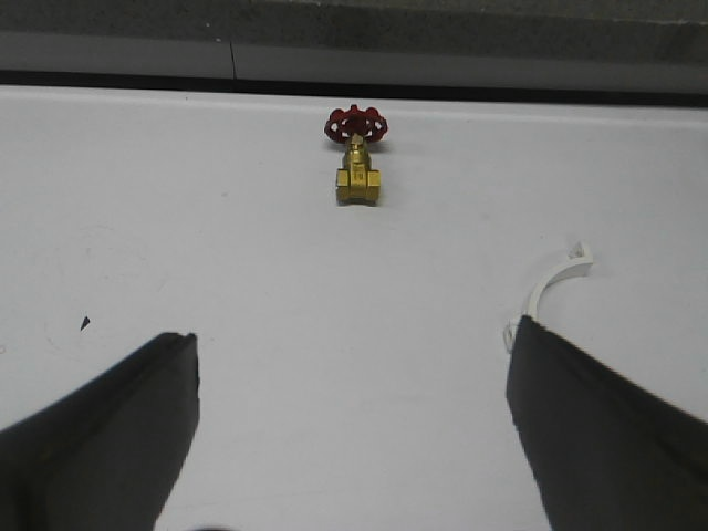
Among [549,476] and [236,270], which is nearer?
[549,476]

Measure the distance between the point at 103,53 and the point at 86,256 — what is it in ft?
0.609

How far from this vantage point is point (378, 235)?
425 millimetres

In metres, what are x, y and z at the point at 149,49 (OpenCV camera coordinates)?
(-0.173, -0.162, 0.461)

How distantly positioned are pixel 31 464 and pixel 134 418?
23 mm

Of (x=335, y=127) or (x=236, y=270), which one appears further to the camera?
(x=335, y=127)

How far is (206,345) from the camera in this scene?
36.2cm

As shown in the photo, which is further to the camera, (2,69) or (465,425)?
(2,69)

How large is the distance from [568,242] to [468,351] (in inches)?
5.21

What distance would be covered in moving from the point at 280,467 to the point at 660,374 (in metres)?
0.263

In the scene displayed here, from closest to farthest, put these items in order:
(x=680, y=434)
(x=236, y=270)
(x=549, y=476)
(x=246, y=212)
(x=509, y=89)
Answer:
(x=680, y=434)
(x=549, y=476)
(x=236, y=270)
(x=246, y=212)
(x=509, y=89)

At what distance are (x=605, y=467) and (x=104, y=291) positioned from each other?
1.196 feet

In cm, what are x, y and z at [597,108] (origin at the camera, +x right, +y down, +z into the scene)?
(23.4, -12.7, 52.7)

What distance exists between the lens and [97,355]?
353 millimetres

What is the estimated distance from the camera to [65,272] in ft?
1.262

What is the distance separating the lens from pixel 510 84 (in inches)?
20.30

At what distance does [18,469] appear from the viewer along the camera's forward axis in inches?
2.44

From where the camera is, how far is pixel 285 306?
383 mm

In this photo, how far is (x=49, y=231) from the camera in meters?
0.403

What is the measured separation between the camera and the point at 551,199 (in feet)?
1.505

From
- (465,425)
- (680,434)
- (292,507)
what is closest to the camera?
(680,434)

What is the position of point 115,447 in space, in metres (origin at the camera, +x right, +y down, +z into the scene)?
(-0.035, 0.030, 0.080)

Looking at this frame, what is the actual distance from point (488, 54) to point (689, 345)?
0.281 meters
